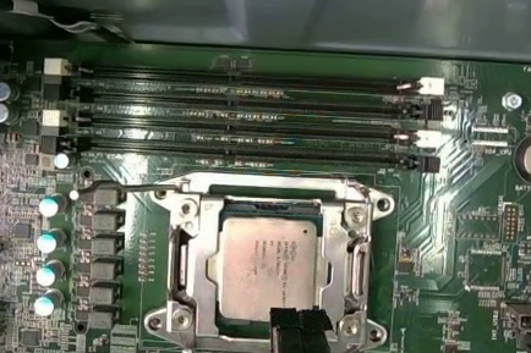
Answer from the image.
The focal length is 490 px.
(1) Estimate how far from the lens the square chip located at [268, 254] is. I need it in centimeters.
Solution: Looks like 19.7 cm.
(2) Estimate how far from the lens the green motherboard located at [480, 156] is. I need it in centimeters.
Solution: Looks like 20.5 cm.
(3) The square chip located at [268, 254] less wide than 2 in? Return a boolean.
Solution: True
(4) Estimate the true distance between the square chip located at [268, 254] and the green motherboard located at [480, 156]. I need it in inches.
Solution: approx 3.9 in
